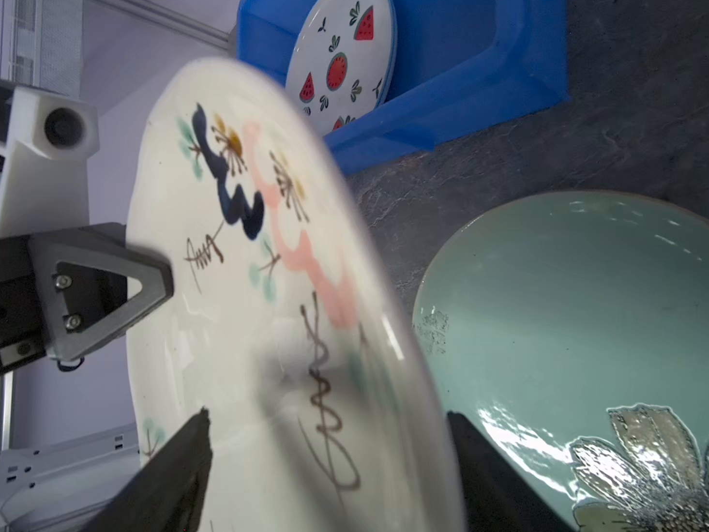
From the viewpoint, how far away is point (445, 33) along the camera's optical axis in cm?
27.7

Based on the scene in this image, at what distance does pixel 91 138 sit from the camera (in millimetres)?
178

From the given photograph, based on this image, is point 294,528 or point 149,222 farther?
point 149,222

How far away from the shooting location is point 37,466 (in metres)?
0.37

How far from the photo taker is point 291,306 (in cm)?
9.4

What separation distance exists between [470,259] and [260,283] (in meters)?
0.18

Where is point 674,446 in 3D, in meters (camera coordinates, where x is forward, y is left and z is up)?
(0.168, -0.146, -0.077)

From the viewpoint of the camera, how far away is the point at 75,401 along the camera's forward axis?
63.2cm

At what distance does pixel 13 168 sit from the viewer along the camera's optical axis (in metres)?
0.15

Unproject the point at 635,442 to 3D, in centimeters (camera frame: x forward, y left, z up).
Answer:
(17.9, -13.7, -8.1)

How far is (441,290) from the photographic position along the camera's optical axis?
0.26 meters

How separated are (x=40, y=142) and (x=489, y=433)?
0.32 m

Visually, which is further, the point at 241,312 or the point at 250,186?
the point at 241,312

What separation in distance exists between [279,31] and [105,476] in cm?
59.6

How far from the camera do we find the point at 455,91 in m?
0.17

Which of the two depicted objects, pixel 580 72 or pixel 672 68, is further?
pixel 580 72

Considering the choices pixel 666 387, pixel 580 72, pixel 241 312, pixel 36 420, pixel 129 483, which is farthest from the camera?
pixel 36 420

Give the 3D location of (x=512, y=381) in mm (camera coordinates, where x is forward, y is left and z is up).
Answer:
(225, -101, -69)

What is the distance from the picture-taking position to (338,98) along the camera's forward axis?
37.3cm

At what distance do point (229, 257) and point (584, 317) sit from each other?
0.19 metres

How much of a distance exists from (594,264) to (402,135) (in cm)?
14.1

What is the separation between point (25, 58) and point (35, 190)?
650mm

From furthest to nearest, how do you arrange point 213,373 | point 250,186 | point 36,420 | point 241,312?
point 36,420 → point 213,373 → point 241,312 → point 250,186
